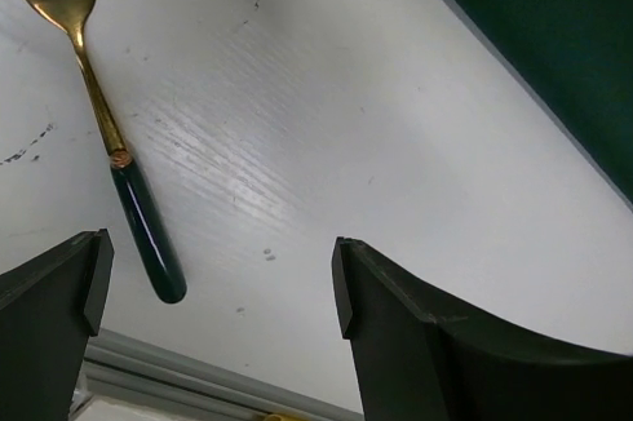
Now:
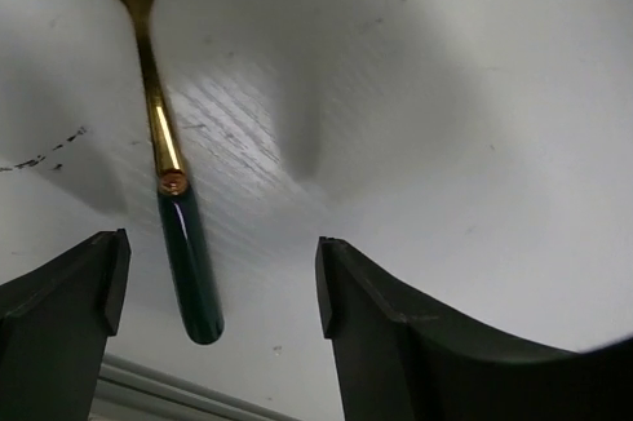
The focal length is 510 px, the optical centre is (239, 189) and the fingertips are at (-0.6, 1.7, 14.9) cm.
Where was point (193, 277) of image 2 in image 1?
[148, 239]
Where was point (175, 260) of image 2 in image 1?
[133, 225]
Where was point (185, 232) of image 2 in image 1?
[134, 199]
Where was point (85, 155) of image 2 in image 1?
[55, 147]
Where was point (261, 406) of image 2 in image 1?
[241, 374]
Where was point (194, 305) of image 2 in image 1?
[155, 265]
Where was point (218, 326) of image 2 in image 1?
[181, 286]
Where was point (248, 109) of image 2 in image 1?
[167, 98]
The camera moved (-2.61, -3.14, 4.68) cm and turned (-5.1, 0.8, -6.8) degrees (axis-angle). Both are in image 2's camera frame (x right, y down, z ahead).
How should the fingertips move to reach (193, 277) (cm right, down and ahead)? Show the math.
Same point in image 1: (148, 239)
Lens distortion: small
Without the rotation = (148, 239) rotated by (5.1, -0.8, 6.8) degrees = (138, 182)
Parallax in y = 182 − 277 = -95 px
Pixels from centre = 182 − 189 = -7 px
Depth = (focal length × move down − pixels from centre × move ahead) ÷ parallax = (510 × (-3.14) − (-7) × 4.68) ÷ (-95) = (-1601.4 − (-32.76)) ÷ (-95) = -1568.64 ÷ (-95) = 16.5 cm
Right of the camera = (x − centre x) × depth ÷ focal length = (193 − 239) × 16.5 ÷ 510 = -1.5 cm
Down from the camera = (y − centre y) × depth ÷ focal length = (277 − 189) × 16.5 ÷ 510 = 2.8 cm
Offset = (right, down, depth) − fingertips = (-1.5, 2.8, 16.5) − (-0.6, 1.7, 14.9) = (-0.9, 1.1, 1.6) cm
Would the fingertips close on that exact spot? no
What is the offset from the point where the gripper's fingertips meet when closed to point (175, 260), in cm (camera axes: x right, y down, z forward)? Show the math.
Same point in image 1: (133, 225)
Lens distortion: small
Without the rotation = (133, 225) rotated by (5.1, -0.8, 6.8) degrees = (125, 166)
Parallax in y = 166 − 260 = -94 px
Pixels from centre = 166 − 189 = -23 px
Depth = (focal length × move down − pixels from centre × move ahead) ÷ parallax = (510 × (-3.14) − (-23) × 4.68) ÷ (-94) = (-1601.4 − (-107.64)) ÷ (-94) = -1493.76 ÷ (-94) = 15.9 cm
Right of the camera = (x − centre x) × depth ÷ focal length = (175 − 239) × 15.9 ÷ 510 = -2.0 cm
Down from the camera = (y − centre y) × depth ÷ focal length = (260 − 189) × 15.9 ÷ 510 = 2.2 cm
Offset = (right, down, depth) − fingertips = (-2.0, 2.2, 15.9) − (-0.6, 1.7, 14.9) = (-1.4, 0.5, 1.0) cm
Would the fingertips close on that exact spot? maybe
